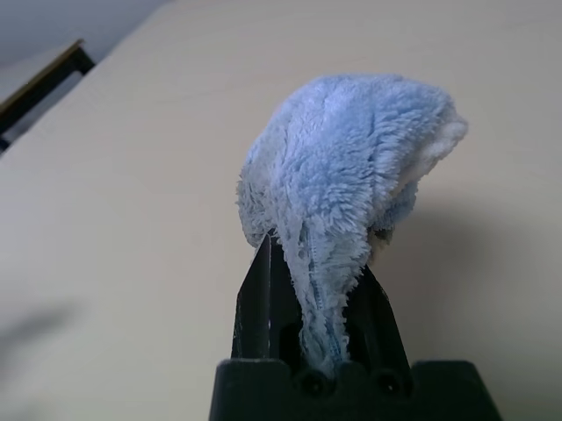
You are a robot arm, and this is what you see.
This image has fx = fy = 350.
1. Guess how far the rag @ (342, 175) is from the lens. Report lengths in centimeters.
I'd say 8.2 centimeters.
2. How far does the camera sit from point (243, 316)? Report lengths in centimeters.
It's 8.3 centimeters away.
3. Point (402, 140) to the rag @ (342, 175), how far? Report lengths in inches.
Around 0.7 inches, point to point.
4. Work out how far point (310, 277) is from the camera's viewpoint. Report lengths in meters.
It's 0.080 meters away.
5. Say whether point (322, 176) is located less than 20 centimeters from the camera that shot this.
Yes.
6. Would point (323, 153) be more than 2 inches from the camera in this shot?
Yes.
